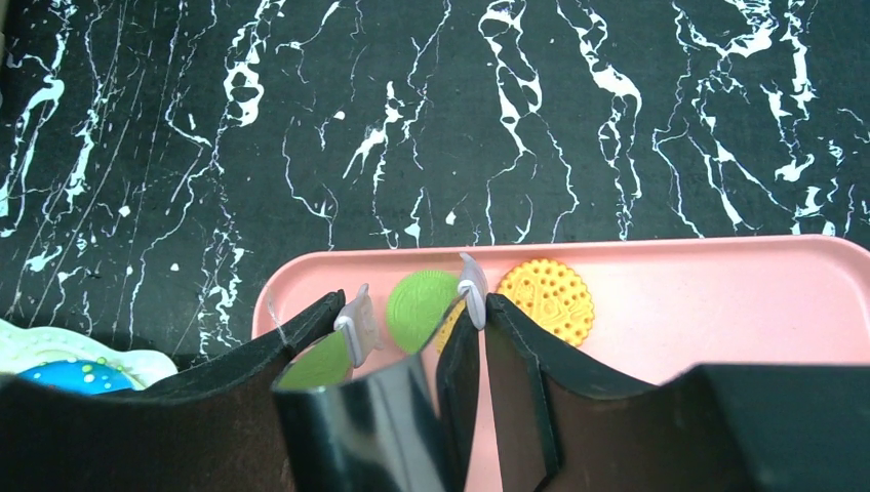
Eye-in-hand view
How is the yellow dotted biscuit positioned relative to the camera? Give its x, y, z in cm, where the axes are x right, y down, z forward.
(5.4, 2.3, 21.2)

